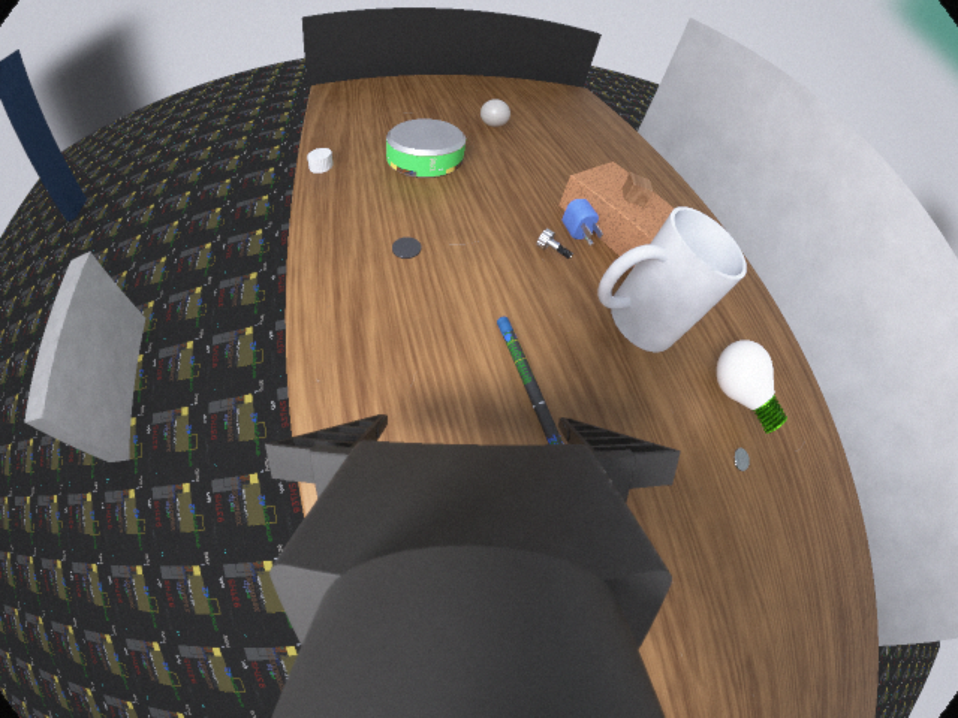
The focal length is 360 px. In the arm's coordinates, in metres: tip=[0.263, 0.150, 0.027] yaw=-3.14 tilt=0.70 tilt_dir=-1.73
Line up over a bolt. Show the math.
Bolt: pixel (551, 244)
Spot straight below the gripper: (456, 458)
Gap right in the image ≈ 0.074 m
Gap up in the image ≈ 0.185 m
Image right, in the arm's axes = (cos(yaw), sin(yaw)) = (cos(-3.14), sin(-3.14)) = (-1.000, -0.002)
Image up, in the arm's axes = (-sin(yaw), cos(yaw)) = (0.002, -1.000)
Move = gap right · image right + gap up · image up = 0.074 · (-1.000, -0.002) + 0.185 · (0.002, -1.000) = (-0.074, -0.185) m
Target = tip + move = (0.263, 0.150) + (-0.074, -0.185) = (0.189, -0.035) m
Distance to move = √((-0.074)² + (-0.185)²) = 0.199 m
Lined up before the move (within 0.02 m)? 0.199 ≥ 0.02, so no
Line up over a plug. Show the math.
Plug: pixel (581, 220)
Spot straight below the gripper: (456, 458)
Gap right in the image ≈ 0.101 m
Gap up in the image ≈ 0.207 m
Image right, in the arm's axes = (cos(yaw), sin(yaw)) = (cos(-3.14), sin(-3.14)) = (-1.000, -0.002)
Image up, in the arm's axes = (-sin(yaw), cos(yaw)) = (0.002, -1.000)
Move = gap right · image right + gap up · image up = 0.101 · (-1.000, -0.002) + 0.207 · (0.002, -1.000) = (-0.101, -0.207) m
Target = tip + move = (0.263, 0.150) + (-0.101, -0.207) = (0.162, -0.057) m
Distance to move = √((-0.101)² + (-0.207)²) = 0.230 m
Lined up before the move (within 0.02 m)? 0.230 ≥ 0.02, so no
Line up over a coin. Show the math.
Coin: pixel (406, 247)
Spot straight below the gripper: (456, 458)
Gap right in the image ≈ -0.050 m
Gap up in the image ≈ 0.170 m
Image right, in the arm's axes = (cos(yaw), sin(yaw)) = (cos(-3.14), sin(-3.14)) = (-1.000, -0.002)
Image up, in the arm's axes = (-sin(yaw), cos(yaw)) = (0.002, -1.000)
Move = gap right · image right + gap up · image up = -0.050 · (-1.000, -0.002) + 0.170 · (0.002, -1.000) = (0.050, -0.170) m
Target = tip + move = (0.263, 0.150) + (0.050, -0.170) = (0.313, -0.020) m
Distance to move = √(0.050² + (-0.170)²) = 0.177 m
Lined up before the move (within 0.02 m)? 0.177 ≥ 0.02, so no
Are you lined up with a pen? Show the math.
Pen: pixel (529, 382)
Spot straight below the gripper: (456, 458)
Gap right in the image ≈ 0.046 m
Gap up in the image ≈ 0.052 m
Image right, in the arm's axes = (cos(yaw), sin(yaw)) = (cos(-3.14), sin(-3.14)) = (-1.000, -0.002)
Image up, in the arm's axes = (-sin(yaw), cos(yaw)) = (0.002, -1.000)
Move = gap right · image right + gap up · image up = 0.046 · (-1.000, -0.002) + 0.052 · (0.002, -1.000) = (-0.046, -0.052) m
Target = tip + move = (0.263, 0.150) + (-0.046, -0.052) = (0.217, 0.098) m
Distance to move = √((-0.046)² + (-0.052)²) = 0.069 m
Lined up (within 0.02 m)? 0.069 ≥ 0.02, so no
